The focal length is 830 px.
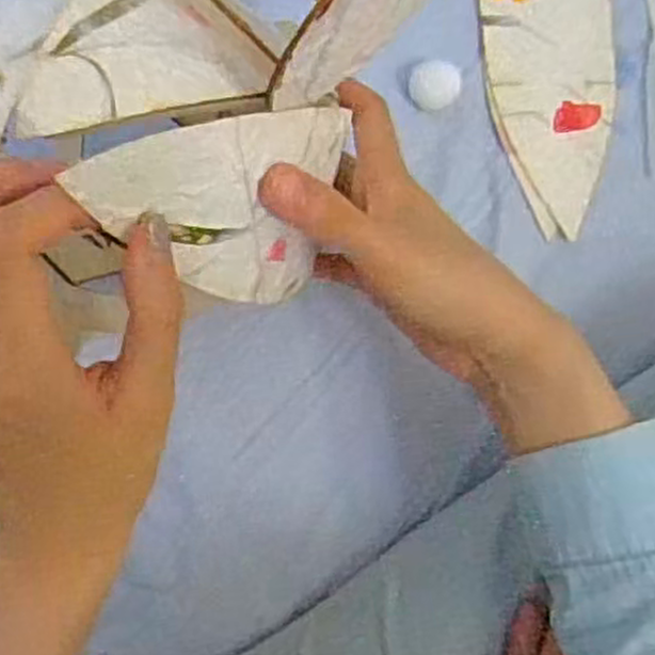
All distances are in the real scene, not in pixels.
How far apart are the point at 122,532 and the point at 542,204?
32.2 cm

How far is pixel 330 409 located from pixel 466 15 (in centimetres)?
25.3

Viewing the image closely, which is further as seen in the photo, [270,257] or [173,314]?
[270,257]

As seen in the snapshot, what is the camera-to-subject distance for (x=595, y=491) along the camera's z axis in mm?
344

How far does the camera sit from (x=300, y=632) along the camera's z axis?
44.7 cm

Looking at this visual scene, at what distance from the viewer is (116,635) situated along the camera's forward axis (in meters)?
0.45

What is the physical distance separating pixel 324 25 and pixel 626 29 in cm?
35.2

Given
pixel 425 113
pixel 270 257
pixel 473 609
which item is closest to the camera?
pixel 270 257

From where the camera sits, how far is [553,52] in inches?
20.28

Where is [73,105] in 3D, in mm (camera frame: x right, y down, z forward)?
(-81, -71, 254)

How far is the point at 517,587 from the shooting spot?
414mm

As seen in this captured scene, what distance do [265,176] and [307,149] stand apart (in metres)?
0.03

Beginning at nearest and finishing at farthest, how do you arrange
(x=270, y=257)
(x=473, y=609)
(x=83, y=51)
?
1. (x=83, y=51)
2. (x=270, y=257)
3. (x=473, y=609)

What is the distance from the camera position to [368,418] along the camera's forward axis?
47.9cm

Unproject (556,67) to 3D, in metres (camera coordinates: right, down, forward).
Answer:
(0.140, -0.160, 0.514)

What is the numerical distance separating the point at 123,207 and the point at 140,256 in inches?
0.67

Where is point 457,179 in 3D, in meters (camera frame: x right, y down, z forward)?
(0.078, -0.089, 0.502)

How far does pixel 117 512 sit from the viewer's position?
29.5cm

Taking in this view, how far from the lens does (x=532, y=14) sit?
20.31 inches

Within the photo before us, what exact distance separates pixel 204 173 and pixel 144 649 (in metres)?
0.30

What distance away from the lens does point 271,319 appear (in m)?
0.47

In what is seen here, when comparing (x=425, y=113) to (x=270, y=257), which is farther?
(x=425, y=113)

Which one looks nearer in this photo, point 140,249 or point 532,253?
point 140,249
